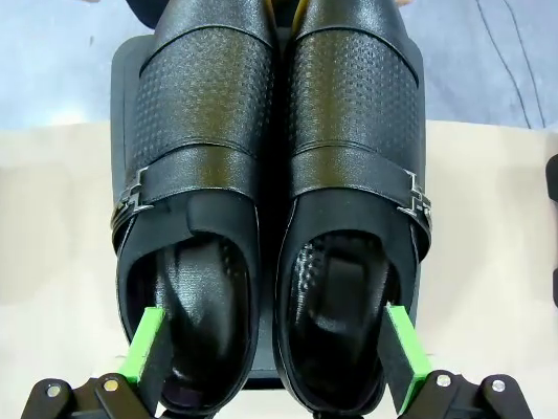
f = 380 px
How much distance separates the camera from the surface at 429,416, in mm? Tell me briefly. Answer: Relative to the camera, the surface at 429,416 sits at a depth of 88 mm.
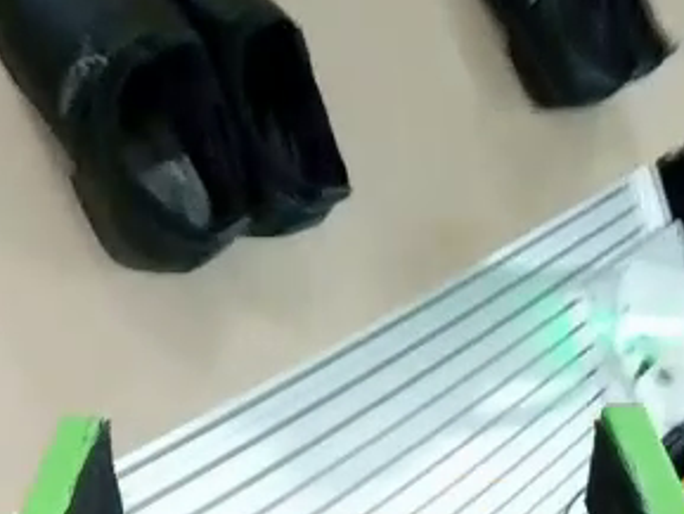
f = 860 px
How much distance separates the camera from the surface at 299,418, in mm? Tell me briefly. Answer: Relative to the camera, the surface at 299,418 sits at a depth of 740 mm.
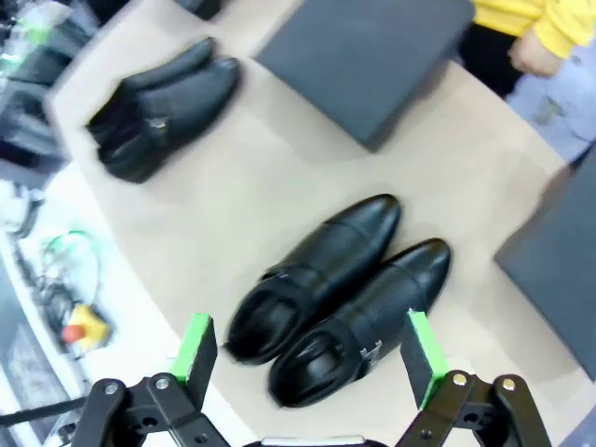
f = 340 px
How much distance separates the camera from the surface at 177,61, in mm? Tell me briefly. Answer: Relative to the camera, the surface at 177,61 sits at a depth of 483 mm.
